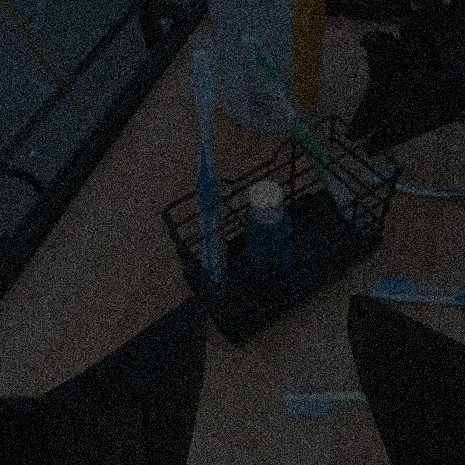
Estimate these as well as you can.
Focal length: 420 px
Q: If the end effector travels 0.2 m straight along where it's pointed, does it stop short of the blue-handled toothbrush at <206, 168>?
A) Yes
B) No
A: B)
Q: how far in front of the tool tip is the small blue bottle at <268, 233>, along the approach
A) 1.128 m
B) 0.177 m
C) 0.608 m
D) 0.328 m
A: B)
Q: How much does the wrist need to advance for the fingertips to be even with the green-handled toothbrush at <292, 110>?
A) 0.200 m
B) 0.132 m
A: A)
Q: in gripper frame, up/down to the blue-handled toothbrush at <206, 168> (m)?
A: Up: 0.006 m.
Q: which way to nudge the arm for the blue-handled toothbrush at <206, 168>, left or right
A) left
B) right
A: A)
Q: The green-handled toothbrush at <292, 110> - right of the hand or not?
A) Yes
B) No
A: A)
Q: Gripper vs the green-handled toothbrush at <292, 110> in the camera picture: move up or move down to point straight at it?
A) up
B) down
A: A)
